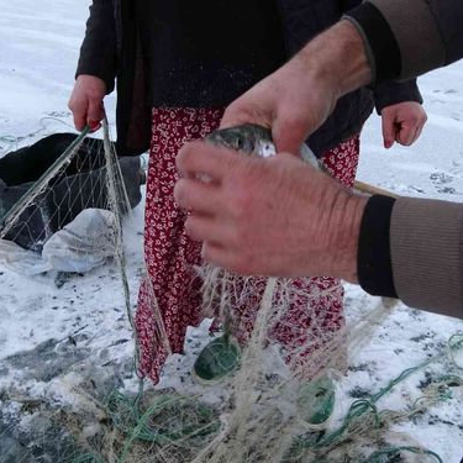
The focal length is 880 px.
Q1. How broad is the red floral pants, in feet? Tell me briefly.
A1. Something like 1.6 ft.

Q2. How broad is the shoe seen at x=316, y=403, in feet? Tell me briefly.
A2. Something like 0.3 ft.

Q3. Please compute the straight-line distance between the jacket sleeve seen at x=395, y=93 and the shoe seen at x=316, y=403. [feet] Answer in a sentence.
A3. I get 2.3 ft.

